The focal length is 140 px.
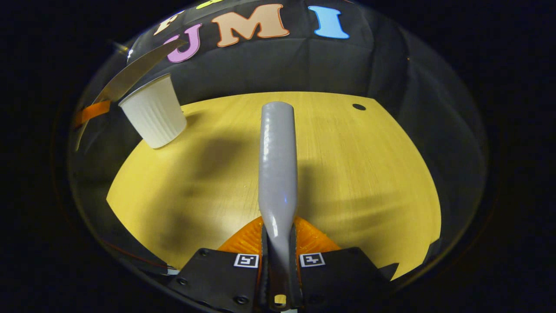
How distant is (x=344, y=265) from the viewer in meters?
0.06

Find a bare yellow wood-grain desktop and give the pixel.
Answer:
[347,173]

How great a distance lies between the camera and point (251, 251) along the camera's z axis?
3.17 inches

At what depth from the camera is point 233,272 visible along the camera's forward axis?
0.05 meters
